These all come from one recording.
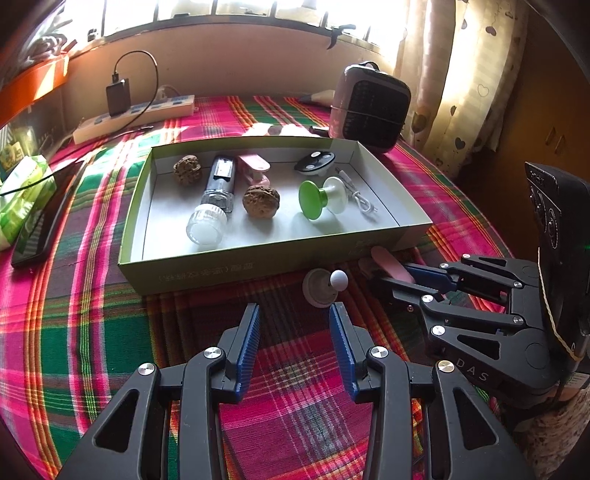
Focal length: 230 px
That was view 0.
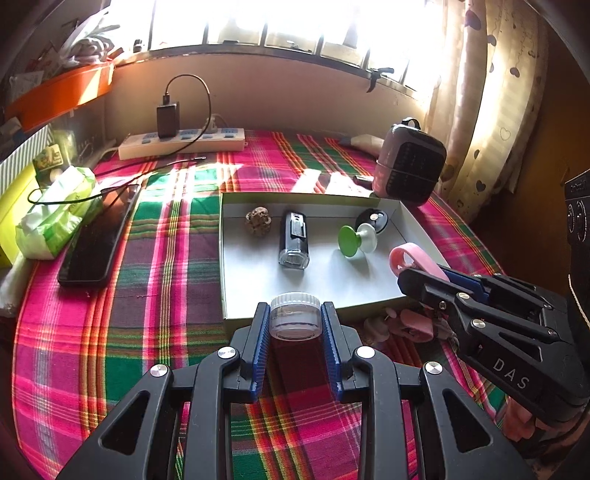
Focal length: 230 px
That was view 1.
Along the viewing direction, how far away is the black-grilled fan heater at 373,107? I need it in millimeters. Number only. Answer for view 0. 259
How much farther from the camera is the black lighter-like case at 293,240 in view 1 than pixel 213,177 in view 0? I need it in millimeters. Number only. 38
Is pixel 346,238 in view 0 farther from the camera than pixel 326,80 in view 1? No
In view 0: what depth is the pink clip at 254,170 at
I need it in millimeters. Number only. 191
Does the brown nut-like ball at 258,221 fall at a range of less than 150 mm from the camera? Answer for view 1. No
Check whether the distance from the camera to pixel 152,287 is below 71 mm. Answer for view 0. No
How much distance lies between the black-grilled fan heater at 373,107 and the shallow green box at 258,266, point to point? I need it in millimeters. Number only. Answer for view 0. 276
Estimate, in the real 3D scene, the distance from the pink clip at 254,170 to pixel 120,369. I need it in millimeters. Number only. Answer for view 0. 187
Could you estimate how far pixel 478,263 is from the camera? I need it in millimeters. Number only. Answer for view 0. 134
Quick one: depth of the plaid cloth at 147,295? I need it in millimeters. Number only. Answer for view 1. 167
